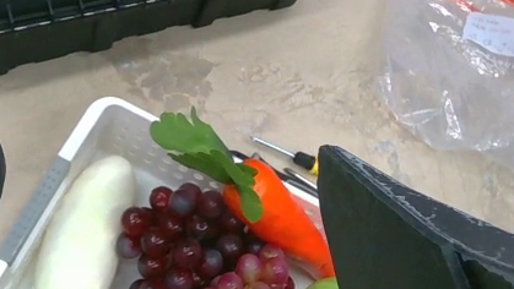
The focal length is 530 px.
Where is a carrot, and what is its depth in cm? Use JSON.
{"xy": [283, 227], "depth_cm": 38.3}
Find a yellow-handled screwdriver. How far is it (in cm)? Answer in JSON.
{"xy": [302, 159], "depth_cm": 51.6}
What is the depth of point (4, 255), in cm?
33.9
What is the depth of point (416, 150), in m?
0.574
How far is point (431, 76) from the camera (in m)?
0.638
